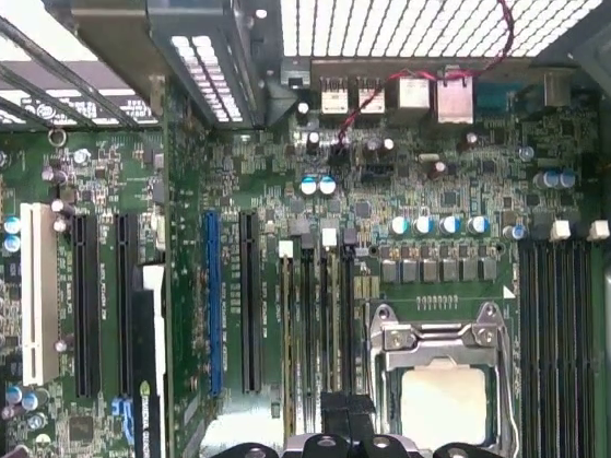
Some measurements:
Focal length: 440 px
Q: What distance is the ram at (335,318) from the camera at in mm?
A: Around 220 mm
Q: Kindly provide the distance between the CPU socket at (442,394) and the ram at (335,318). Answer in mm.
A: Around 66 mm
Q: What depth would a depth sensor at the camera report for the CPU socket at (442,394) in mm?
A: Around 212 mm
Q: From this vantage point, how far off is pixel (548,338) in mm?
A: Around 217 mm
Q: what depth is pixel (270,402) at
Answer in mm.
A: Around 218 mm
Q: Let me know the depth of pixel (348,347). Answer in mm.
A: Around 219 mm
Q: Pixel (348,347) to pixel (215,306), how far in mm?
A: Around 70 mm
